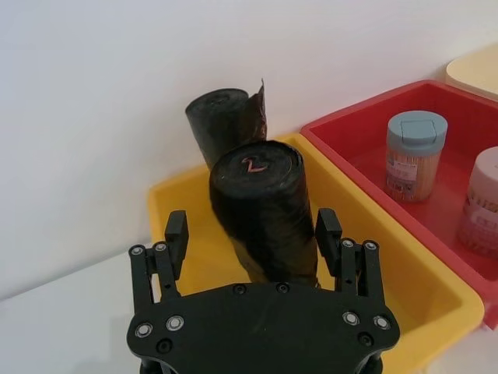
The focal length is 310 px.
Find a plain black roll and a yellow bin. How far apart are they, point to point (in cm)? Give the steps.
Plain black roll: pixel (258, 191), depth ≈ 13.5 cm
Yellow bin: pixel (434, 307), depth ≈ 19.3 cm
Difference across the image ≈ 13.6 cm
Depth difference = 19.3 - 13.5 = 5.8 cm
Distance = √(difference across the image² + depth difference²) = √(13.6² + 5.8²) = 14.8 cm
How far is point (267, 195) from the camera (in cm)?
13.4
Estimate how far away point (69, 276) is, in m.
0.347
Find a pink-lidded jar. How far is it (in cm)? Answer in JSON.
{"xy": [478, 233], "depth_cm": 24.0}
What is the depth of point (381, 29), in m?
0.345
